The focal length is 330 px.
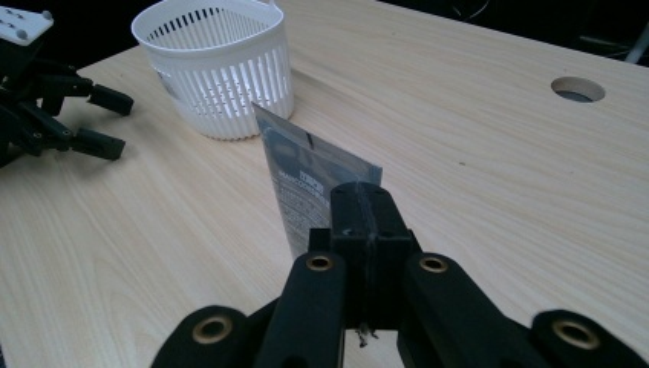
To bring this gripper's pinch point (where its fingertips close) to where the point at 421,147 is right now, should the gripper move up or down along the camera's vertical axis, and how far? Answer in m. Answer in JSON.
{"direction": "up", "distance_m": 0.040}

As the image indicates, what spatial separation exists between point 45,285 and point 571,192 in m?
0.416

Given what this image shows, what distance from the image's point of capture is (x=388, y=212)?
0.286 ft

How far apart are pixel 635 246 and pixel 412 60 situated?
296mm

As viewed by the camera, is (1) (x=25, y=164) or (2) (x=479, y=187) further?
(1) (x=25, y=164)

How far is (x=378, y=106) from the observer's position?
0.363 m

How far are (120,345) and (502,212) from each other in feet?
0.942

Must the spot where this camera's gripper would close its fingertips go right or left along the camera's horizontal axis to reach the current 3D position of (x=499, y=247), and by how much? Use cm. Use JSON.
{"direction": "right", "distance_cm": 11.7}

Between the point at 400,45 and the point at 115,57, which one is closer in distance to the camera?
the point at 400,45

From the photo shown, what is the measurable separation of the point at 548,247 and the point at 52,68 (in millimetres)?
481

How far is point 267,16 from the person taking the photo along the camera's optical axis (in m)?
0.323

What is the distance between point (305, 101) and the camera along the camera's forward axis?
383mm

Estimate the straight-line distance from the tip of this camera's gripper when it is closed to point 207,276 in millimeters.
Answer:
173

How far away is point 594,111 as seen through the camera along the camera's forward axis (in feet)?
1.068

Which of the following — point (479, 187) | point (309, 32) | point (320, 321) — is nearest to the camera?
point (320, 321)

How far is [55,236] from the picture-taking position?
0.930 ft

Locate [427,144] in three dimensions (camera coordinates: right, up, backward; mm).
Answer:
(98, 37, -315)

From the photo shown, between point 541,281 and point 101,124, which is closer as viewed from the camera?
point 541,281

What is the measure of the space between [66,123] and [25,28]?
5.90 inches

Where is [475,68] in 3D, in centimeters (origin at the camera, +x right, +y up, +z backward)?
(18.1, 13.8, -39.7)

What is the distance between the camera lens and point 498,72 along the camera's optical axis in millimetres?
386

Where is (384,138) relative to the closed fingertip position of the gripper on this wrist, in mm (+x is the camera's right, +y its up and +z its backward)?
(51, 51, -214)

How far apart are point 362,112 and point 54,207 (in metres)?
0.312

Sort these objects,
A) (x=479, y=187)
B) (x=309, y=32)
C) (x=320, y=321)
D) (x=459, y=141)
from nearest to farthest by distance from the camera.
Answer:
(x=320, y=321), (x=479, y=187), (x=459, y=141), (x=309, y=32)

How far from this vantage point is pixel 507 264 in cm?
22.8

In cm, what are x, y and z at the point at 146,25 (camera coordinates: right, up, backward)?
(-18.1, 16.1, -33.7)

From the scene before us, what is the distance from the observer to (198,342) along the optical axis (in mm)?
53
